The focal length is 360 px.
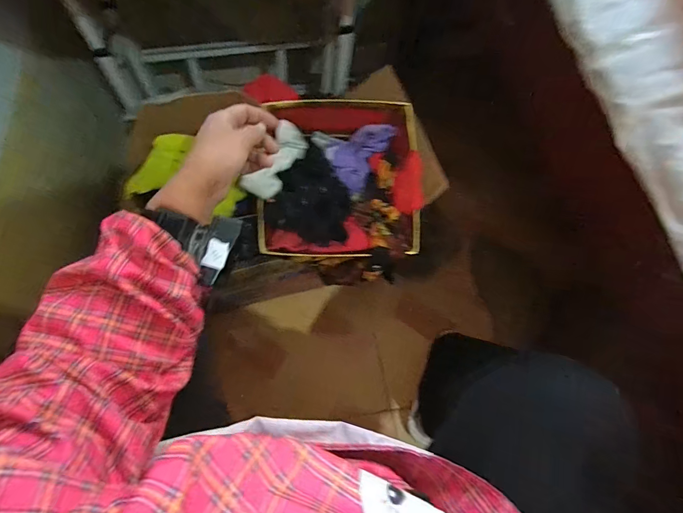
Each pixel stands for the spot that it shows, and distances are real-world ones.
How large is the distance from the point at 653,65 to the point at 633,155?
3.68 inches

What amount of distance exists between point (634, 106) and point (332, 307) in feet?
2.490

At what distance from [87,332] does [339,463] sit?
216mm

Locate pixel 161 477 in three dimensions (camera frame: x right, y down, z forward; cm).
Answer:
(-8.9, 10.8, 17.5)

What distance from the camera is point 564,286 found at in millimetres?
839

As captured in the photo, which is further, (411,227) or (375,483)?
(411,227)

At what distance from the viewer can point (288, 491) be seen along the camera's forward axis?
0.220 meters

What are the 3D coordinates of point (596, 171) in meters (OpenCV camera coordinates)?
(0.515, -0.175, 0.780)

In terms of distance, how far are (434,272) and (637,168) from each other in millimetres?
608

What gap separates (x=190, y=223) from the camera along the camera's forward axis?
1.088 ft

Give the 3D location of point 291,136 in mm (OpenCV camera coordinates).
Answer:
(-82, -192, 561)

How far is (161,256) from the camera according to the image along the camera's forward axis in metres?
0.304

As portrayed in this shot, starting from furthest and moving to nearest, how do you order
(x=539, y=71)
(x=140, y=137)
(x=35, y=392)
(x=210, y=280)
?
(x=539, y=71), (x=140, y=137), (x=210, y=280), (x=35, y=392)

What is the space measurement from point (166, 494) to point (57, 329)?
0.605 ft

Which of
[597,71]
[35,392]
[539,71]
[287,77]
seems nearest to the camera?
[35,392]

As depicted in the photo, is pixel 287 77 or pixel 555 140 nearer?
pixel 555 140

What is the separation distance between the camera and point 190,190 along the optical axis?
33.1cm

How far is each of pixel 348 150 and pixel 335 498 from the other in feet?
1.565

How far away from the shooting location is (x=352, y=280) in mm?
602

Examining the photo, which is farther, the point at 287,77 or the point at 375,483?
the point at 287,77

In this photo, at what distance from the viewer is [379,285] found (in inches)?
40.15

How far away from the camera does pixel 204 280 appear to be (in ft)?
1.111

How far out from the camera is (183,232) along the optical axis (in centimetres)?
32.5
